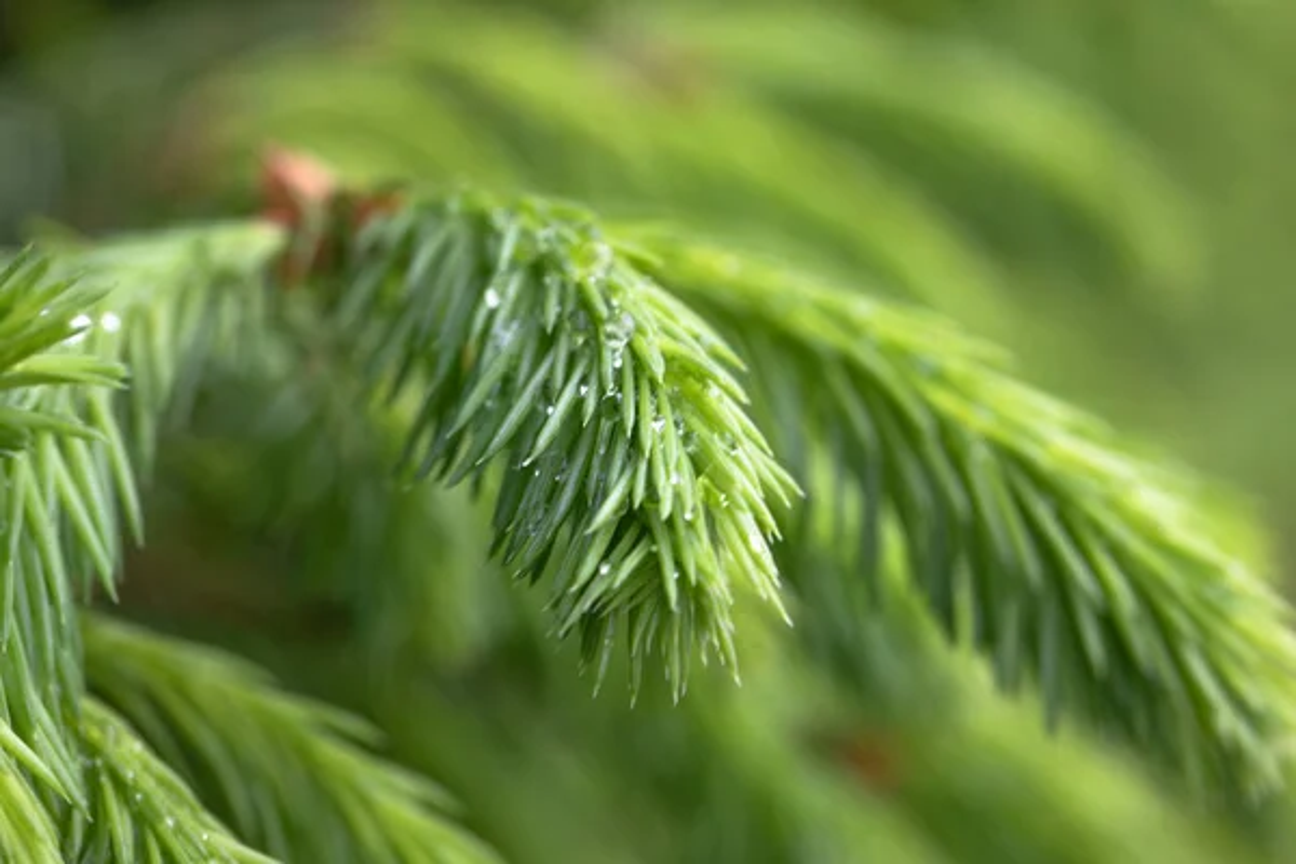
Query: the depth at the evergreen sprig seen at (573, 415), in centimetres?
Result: approximately 22.4 centimeters
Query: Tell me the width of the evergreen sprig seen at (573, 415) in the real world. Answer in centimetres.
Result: approximately 2.9 centimeters
